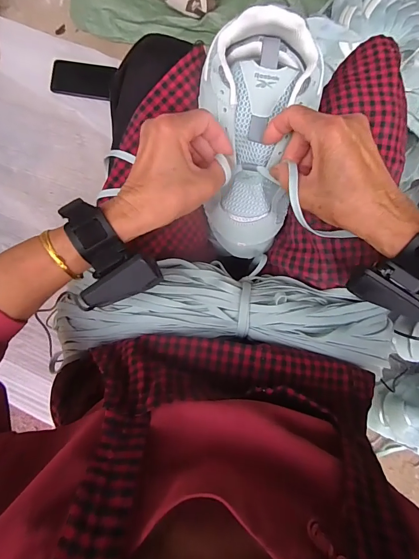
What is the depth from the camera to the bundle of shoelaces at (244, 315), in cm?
37.4
